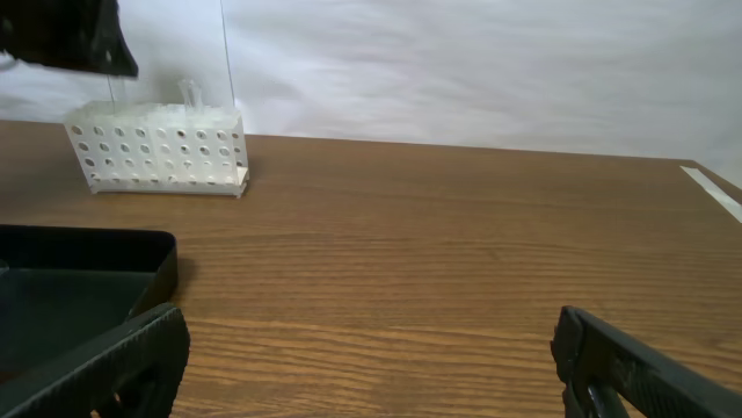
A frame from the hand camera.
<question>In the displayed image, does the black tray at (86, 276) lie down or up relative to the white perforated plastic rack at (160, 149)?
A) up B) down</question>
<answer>B)</answer>
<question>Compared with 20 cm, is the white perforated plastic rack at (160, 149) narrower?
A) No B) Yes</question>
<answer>B)</answer>
